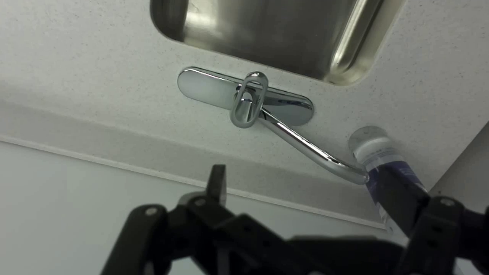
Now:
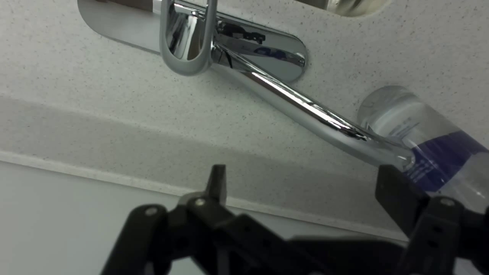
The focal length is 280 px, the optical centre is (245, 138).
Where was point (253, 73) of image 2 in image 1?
[277, 123]
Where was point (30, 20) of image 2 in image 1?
[148, 89]
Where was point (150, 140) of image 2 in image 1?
[212, 158]
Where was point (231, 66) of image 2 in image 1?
[265, 119]
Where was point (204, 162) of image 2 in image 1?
[246, 173]
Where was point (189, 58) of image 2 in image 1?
[247, 121]
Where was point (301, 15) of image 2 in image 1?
[309, 85]
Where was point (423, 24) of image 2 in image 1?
[388, 89]
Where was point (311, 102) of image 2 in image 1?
[311, 142]
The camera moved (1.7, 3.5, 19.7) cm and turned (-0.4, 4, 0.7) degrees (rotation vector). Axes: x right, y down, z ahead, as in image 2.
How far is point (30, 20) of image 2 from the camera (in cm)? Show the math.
Same point in image 1: (148, 89)
Lens distortion: small
Without the rotation = (148, 89) rotated by (0.4, -4, -0.7) degrees = (125, 87)
Disparity in x = 125 - 30 = 95 px
Pixels from centre = 125 - 245 = -120 px
Depth = (focal length * move right - pixels from centre * move ahead) / disparity = (280 * 1.7 - (-120) * 19.7) / 95 = (476 - (-2364)) / 95 = 2840 / 95 = 29.9 cm
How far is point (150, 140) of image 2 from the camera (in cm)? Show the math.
Same point in image 1: (212, 158)
Lens distortion: small
Without the rotation = (212, 158) rotated by (0.4, -4, -0.7) degrees = (192, 157)
Disparity in x = 192 - 150 = 42 px
Pixels from centre = 192 - 245 = -53 px
Depth = (focal length * move right - pixels from centre * move ahead) / disparity = (280 * 1.7 - (-53) * 19.7) / 42 = (476 - (-1044.1)) / 42 = 1520.1 / 42 = 36.2 cm
